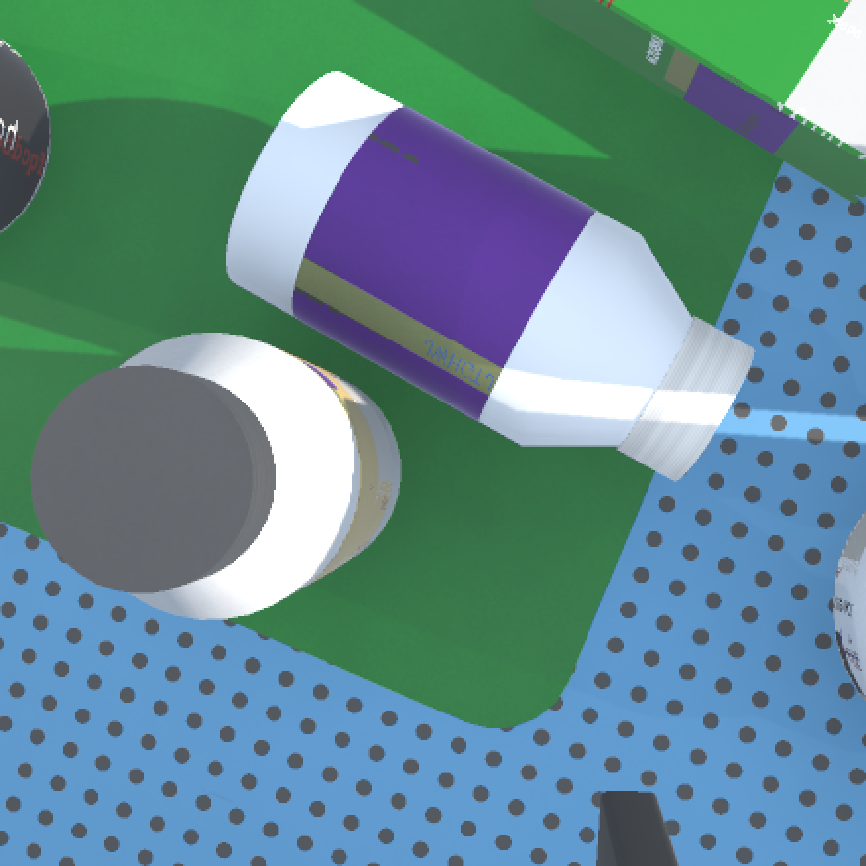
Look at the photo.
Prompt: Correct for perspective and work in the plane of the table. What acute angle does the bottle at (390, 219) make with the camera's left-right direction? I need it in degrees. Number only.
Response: 30

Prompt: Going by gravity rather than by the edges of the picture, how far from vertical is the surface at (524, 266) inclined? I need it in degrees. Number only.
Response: 80

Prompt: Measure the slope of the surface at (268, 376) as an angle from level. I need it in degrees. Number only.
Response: 63

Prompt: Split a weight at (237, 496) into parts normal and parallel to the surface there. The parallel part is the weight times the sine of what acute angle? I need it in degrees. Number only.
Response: 0

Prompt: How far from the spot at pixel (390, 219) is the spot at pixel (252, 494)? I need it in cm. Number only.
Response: 7.2

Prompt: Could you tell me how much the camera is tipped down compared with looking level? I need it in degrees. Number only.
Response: 85

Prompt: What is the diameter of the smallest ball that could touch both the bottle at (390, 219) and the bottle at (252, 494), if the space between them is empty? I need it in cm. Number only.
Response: 0.6

